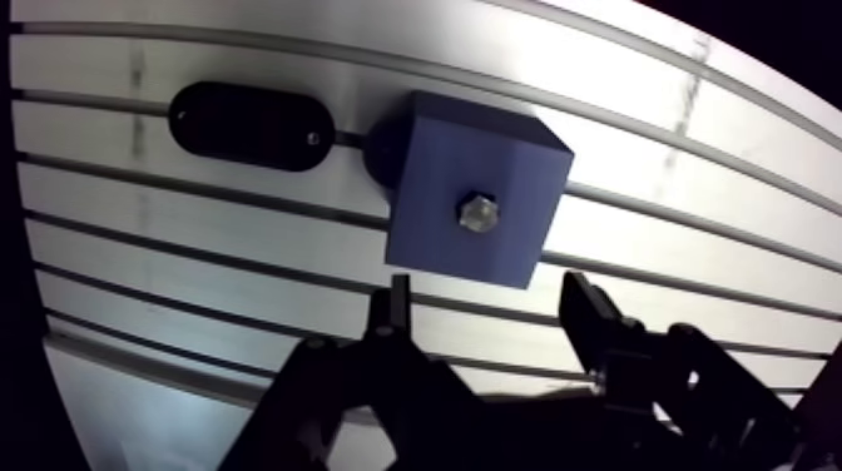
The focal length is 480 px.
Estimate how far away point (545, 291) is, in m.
0.323
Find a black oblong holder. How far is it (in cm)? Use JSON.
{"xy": [251, 123], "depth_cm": 25.9}
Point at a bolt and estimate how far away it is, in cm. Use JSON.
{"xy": [476, 213], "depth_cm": 21.7}
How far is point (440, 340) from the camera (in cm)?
34.4
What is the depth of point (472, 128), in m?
0.204
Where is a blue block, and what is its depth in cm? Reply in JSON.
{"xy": [501, 157], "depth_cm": 20.8}
